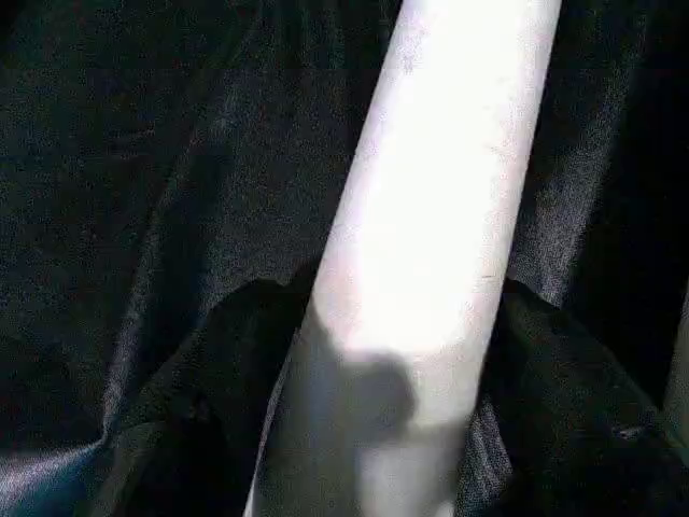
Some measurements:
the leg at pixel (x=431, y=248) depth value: 77 mm
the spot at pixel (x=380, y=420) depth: 72 mm
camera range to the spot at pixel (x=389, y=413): 72 mm
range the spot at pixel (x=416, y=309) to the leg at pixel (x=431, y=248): 11 mm
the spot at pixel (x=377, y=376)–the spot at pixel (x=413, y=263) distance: 21 mm
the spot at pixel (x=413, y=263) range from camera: 76 mm
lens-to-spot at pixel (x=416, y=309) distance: 75 mm
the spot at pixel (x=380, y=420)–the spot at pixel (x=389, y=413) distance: 2 mm
